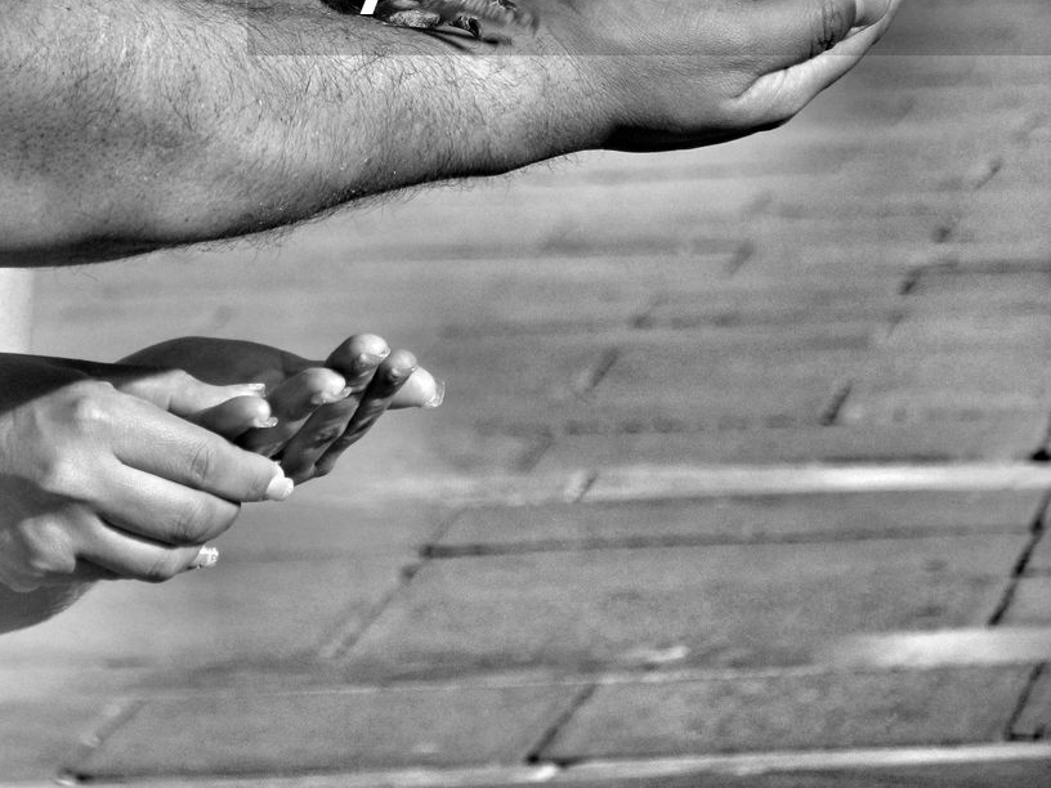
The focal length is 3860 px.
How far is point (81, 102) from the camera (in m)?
1.671
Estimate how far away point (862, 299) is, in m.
5.441
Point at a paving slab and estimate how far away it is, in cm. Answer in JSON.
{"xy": [681, 604], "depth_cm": 440.8}
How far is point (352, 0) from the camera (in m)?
1.707
